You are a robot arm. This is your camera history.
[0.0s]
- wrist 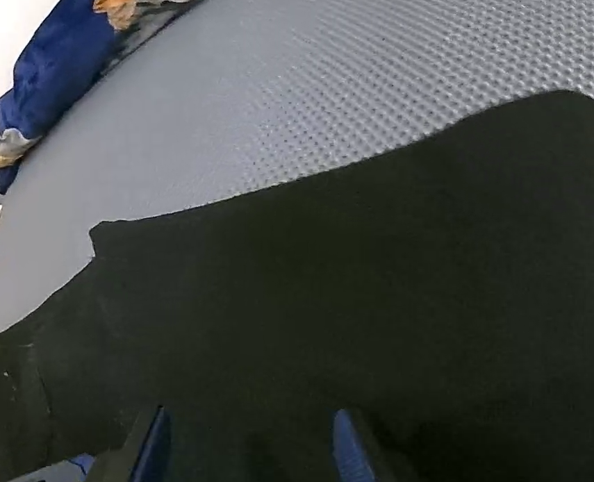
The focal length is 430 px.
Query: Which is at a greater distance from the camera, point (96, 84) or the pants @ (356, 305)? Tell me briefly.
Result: point (96, 84)
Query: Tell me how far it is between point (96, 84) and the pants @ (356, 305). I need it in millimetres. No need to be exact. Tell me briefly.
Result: It comes to 491 millimetres.
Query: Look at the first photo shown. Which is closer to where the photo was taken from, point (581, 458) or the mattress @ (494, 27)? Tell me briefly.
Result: Point (581, 458) sits closer.
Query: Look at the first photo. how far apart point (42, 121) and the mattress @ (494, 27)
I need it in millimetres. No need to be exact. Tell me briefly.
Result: Best guess: 553 millimetres.
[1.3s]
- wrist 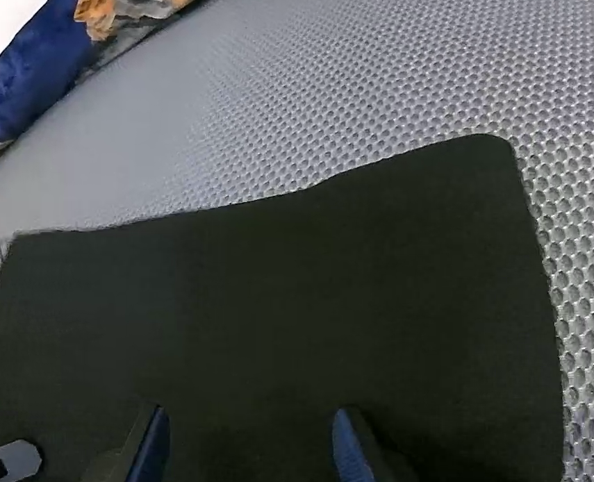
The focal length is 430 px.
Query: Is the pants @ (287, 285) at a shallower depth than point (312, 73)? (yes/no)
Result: yes
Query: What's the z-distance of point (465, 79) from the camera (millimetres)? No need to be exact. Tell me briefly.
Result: Estimated at 178 millimetres.
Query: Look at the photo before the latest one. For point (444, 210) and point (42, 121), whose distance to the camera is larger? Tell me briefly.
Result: Point (42, 121) is further away.
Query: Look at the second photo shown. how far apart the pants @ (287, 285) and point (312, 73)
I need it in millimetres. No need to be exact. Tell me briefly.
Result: About 132 millimetres.
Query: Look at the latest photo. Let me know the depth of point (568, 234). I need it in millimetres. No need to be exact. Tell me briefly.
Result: Somewhere near 127 millimetres.
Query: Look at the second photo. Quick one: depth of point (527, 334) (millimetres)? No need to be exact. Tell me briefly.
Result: Maybe 115 millimetres.
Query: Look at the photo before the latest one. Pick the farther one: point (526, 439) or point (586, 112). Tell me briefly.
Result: Point (586, 112) is the farther one.
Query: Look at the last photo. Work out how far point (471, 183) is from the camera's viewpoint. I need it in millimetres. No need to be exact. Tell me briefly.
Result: Its depth is about 150 millimetres.
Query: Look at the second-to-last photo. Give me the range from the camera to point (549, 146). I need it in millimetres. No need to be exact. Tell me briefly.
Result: Close to 133 millimetres.
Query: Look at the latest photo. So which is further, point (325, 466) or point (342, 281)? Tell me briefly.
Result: Point (342, 281) is the more distant one.
